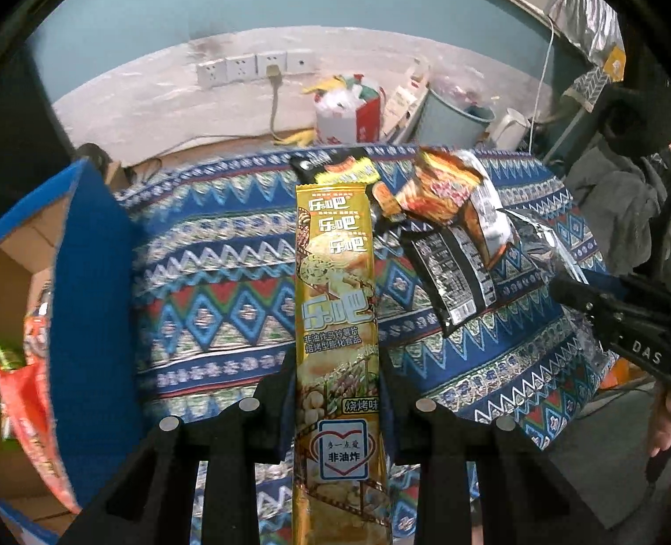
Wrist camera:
Question: which is deeper the spot at (197, 145) or the spot at (142, 248)
Answer: Looks like the spot at (197, 145).

Question: which is deeper the spot at (542, 371) or the long gold packet located at (334, 295)
Answer: Looks like the spot at (542, 371).

Question: which is deeper the spot at (130, 311) or the spot at (505, 198)
Answer: Looks like the spot at (505, 198).

